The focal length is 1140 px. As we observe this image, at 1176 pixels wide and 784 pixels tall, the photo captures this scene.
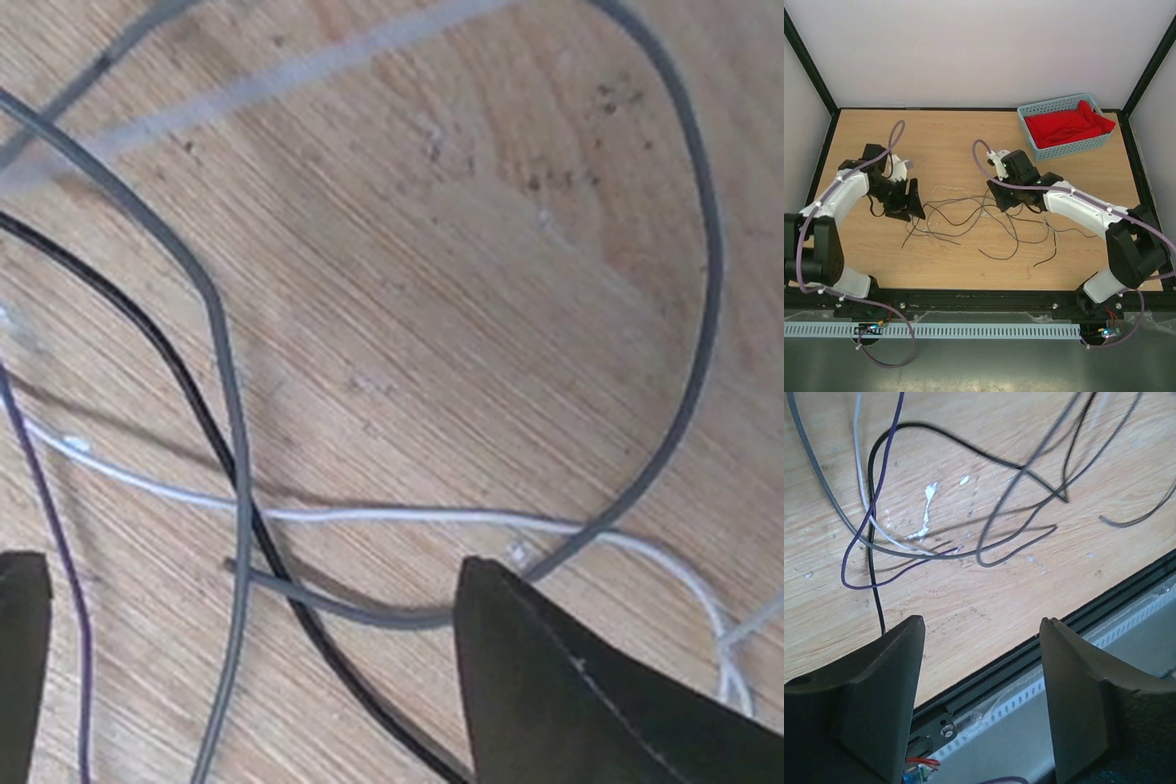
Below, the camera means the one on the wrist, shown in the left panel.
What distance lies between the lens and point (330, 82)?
215mm

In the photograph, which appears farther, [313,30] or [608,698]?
[313,30]

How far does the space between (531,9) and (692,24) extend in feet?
0.10

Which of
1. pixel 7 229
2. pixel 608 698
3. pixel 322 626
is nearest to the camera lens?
pixel 608 698

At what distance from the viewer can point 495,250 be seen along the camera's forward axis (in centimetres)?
22.4

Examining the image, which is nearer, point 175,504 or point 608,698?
point 608,698

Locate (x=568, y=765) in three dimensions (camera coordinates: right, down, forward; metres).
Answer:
(0.014, 0.030, 0.092)

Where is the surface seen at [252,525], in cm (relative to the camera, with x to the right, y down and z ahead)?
(-2.8, 2.7, 22.7)

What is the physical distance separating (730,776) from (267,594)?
16.1cm

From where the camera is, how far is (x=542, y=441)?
23.1cm

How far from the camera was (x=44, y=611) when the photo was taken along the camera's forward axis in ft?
0.46

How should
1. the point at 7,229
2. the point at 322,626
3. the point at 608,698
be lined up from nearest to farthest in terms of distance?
1. the point at 608,698
2. the point at 7,229
3. the point at 322,626

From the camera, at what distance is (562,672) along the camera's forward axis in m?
0.10

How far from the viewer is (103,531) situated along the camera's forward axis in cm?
22.5

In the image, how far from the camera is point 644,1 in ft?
0.72

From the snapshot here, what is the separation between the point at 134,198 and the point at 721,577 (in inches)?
5.56

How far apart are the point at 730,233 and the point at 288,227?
8.6 centimetres

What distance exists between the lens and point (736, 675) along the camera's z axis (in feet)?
0.80

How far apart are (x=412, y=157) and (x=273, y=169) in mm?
26

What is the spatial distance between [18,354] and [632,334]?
0.12 m

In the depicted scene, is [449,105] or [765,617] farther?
[765,617]

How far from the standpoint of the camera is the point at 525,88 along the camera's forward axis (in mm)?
219

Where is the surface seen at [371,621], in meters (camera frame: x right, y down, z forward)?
(-0.004, 0.046, 0.229)
